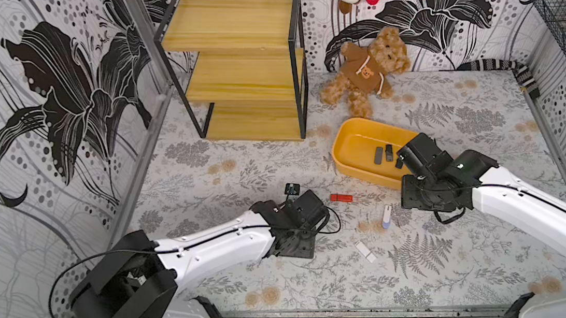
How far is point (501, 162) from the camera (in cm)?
102.7
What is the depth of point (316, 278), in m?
0.836
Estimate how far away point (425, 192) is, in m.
0.689
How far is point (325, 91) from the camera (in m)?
1.101
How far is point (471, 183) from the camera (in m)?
0.559
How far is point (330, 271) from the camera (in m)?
0.845
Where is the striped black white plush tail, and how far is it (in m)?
(519, 69), 1.234 m
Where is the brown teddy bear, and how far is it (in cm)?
(368, 71), 112.2 cm
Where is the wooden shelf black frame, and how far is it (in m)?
(238, 64), 1.023 m
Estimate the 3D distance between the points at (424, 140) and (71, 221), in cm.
77.3
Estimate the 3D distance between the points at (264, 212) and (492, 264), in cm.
55.8
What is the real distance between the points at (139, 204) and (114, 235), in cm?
9.6
